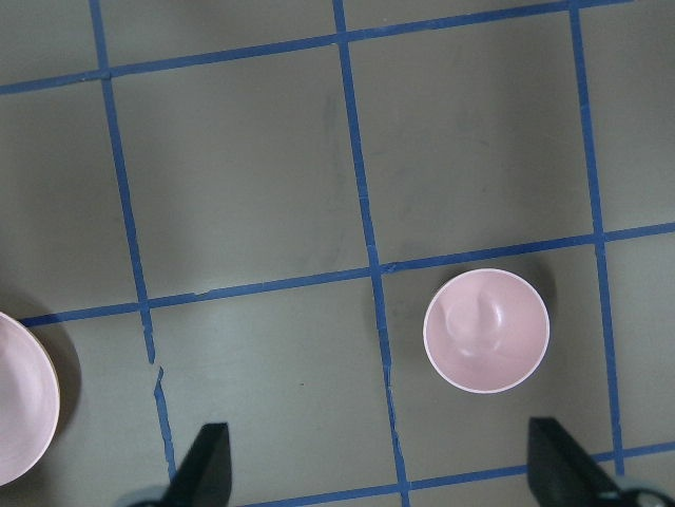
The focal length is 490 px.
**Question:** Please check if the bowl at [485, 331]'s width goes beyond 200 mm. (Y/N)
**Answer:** N.

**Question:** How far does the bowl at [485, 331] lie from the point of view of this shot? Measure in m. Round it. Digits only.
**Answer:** 0.51

